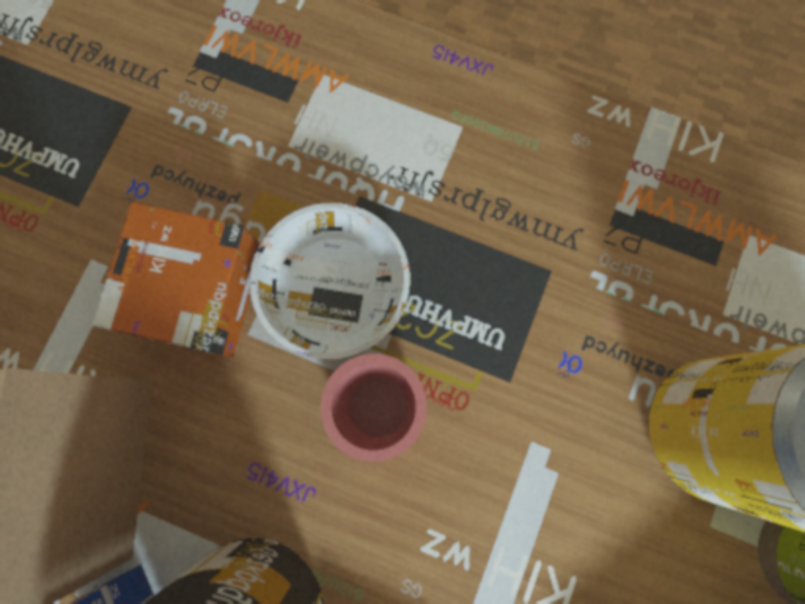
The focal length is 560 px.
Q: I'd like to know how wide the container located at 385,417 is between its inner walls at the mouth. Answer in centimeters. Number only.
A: 4
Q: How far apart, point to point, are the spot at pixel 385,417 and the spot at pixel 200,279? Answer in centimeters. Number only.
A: 12
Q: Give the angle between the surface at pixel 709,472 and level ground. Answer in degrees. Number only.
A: 90
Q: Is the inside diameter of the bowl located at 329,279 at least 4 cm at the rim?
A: Yes
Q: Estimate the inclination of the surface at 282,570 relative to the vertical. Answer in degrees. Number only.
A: 0
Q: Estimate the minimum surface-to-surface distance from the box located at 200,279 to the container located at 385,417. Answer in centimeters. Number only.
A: 6
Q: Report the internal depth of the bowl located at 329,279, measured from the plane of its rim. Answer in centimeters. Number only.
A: 2
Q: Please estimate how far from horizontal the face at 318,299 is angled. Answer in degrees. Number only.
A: 0
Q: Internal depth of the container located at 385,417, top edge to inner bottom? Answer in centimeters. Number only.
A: 5
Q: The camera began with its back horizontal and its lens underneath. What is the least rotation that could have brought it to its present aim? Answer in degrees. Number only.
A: 10
